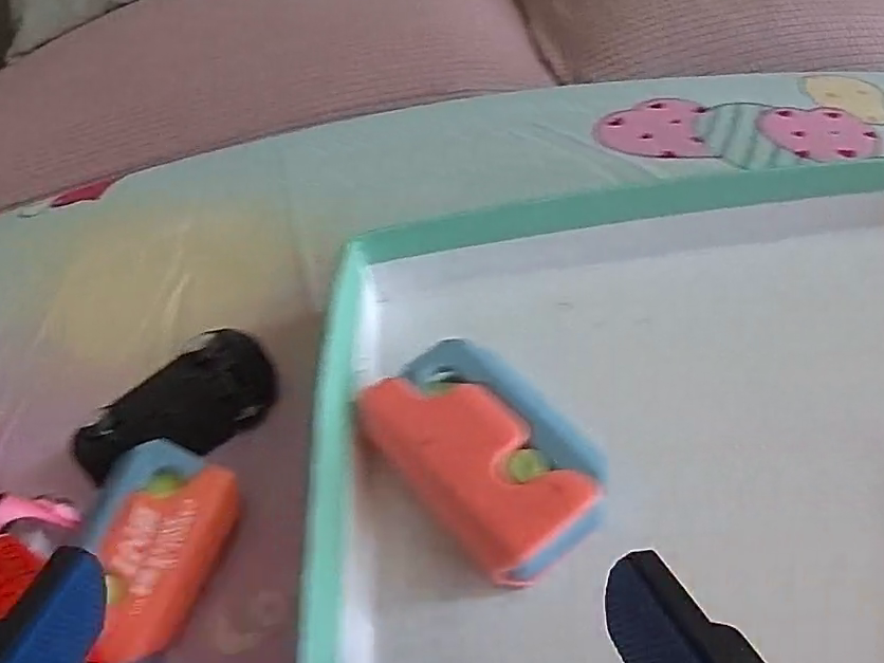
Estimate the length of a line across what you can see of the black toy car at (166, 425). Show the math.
True size ≈ 7.1 cm
Edge pixels: (93, 479), (264, 354)
Apparent size = √((264 - 93)² + (479 - 354)²) = 212 px
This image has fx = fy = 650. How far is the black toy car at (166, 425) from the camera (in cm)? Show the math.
Depth = focal length × true size / apparent size = 650 × 7.1 / 212 = 21.8 cm
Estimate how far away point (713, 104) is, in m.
0.265
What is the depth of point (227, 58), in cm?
46.2
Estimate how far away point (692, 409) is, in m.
0.172
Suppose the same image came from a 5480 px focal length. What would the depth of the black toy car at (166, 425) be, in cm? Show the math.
Depth = focal length × true size / apparent size = 5480 × 7.1 / 212 = 183.5 cm
